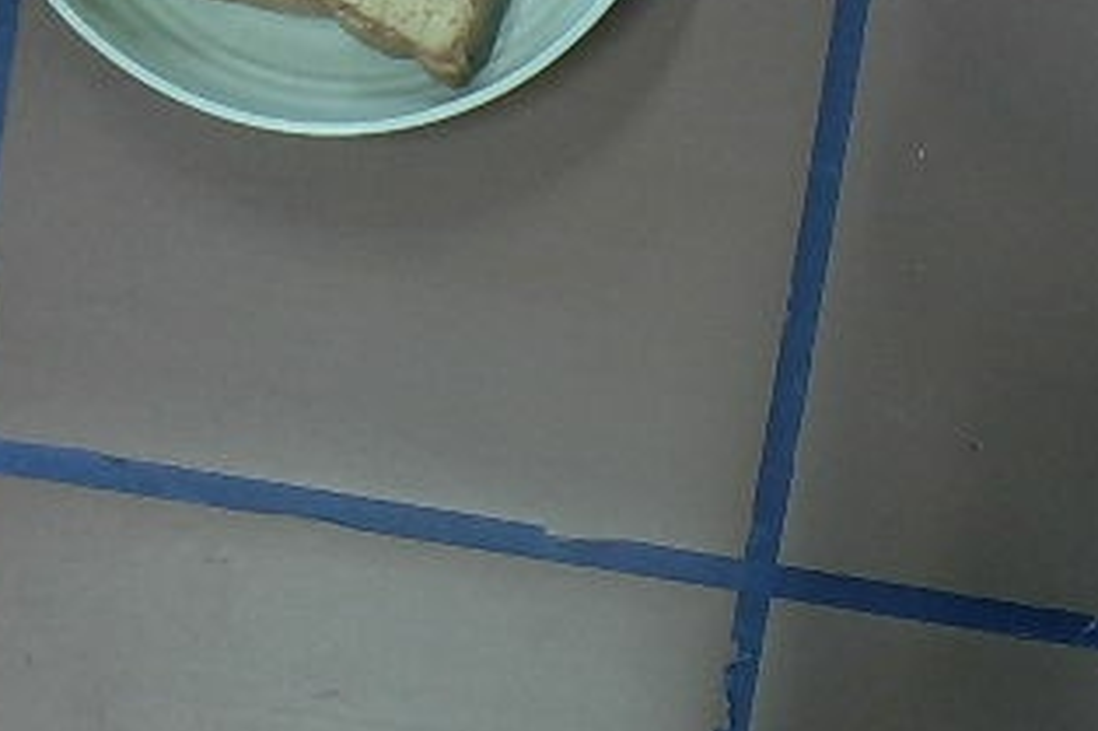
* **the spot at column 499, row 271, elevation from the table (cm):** 0.0
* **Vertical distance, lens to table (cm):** 48.6
